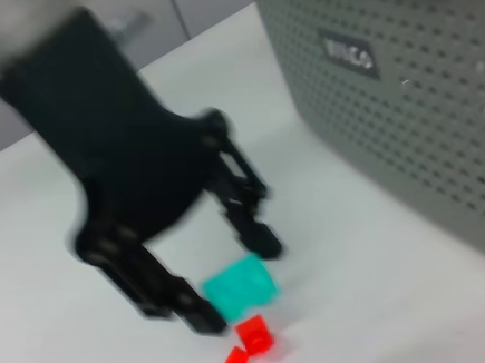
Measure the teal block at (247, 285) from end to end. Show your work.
Actual size ≈ 3.2 cm
Endpoints: (214, 305), (269, 273)
Apparent size = √((269 - 214)² + (305 - 273)²) = 64 px
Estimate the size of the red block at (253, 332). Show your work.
Actual size ≈ 1.8 cm
Endpoints: (247, 321), (264, 351)
Apparent size = √((264 - 247)² + (351 - 321)²) = 34 px
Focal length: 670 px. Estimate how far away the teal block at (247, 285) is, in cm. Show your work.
Distance = focal length · actual size / apparent size = 670 · 3.2 / 64 = 33.5 cm
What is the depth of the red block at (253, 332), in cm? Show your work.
Distance = focal length · actual size / apparent size = 670 · 1.8 / 34 = 35.5 cm
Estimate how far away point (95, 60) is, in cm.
26.7
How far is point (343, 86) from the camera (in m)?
0.380
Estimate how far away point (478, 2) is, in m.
0.242
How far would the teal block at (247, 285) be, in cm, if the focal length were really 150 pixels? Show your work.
Distance = focal length · actual size / apparent size = 150 · 3.2 / 64 = 7.5 cm
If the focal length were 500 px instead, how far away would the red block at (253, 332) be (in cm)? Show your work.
Distance = focal length · actual size / apparent size = 500 · 1.8 / 34 = 26.5 cm
